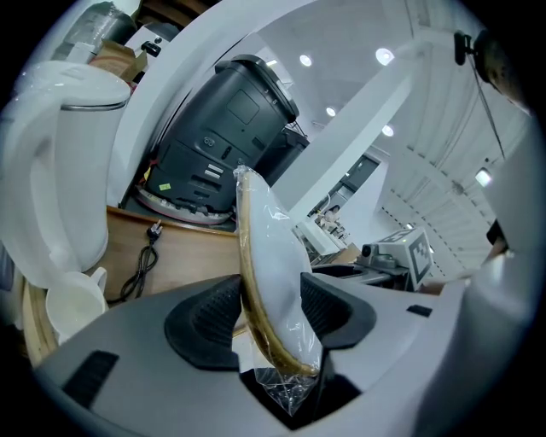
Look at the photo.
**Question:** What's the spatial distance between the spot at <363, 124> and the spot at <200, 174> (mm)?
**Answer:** about 1005 millimeters

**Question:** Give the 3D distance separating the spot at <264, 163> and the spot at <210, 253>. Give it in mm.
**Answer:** about 1001 millimeters

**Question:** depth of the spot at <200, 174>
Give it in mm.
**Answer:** about 656 millimeters

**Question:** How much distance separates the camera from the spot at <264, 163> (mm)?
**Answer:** about 1132 millimeters

